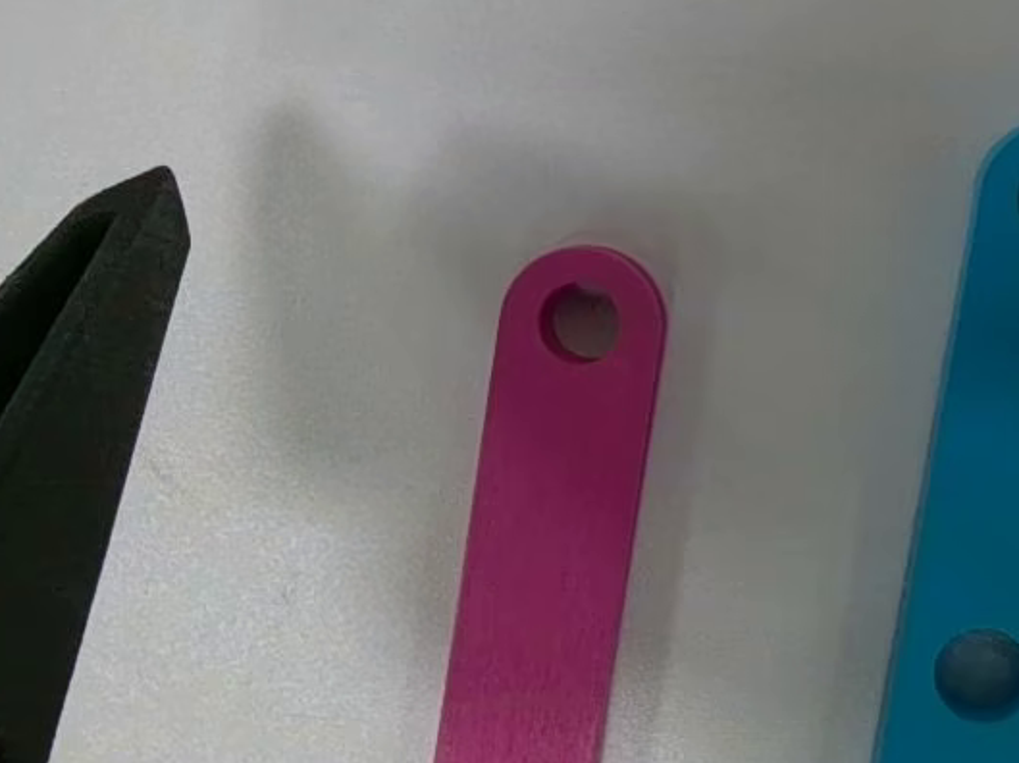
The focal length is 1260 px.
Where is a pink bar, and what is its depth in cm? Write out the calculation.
Location: (573, 403)
Edge pixels: (463, 576), (623, 600)
Span in the image = sqrt((623 - 463)**2 + (600 - 576)**2) = 162 px
Actual span ~ 1.8 cm
Distance from the camera = focal length * actual span / span in the image = 1260 * 1.8 / 162 = 14.0 cm
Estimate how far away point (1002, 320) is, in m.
0.132
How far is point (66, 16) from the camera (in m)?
0.155
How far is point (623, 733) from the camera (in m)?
0.144
